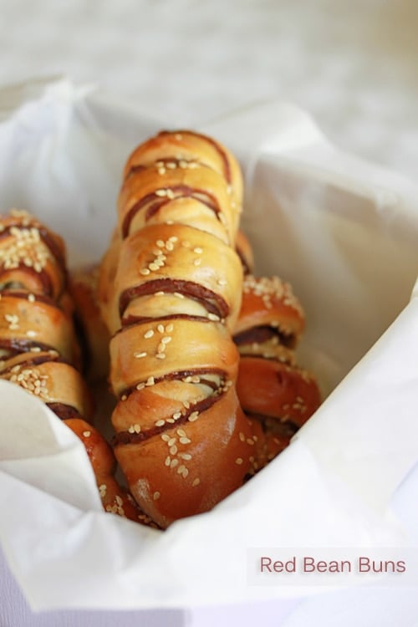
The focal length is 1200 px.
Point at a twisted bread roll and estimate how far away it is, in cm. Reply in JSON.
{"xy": [175, 325], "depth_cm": 35.5}
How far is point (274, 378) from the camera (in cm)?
38.4
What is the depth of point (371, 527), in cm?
30.4
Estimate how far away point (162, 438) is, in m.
0.34
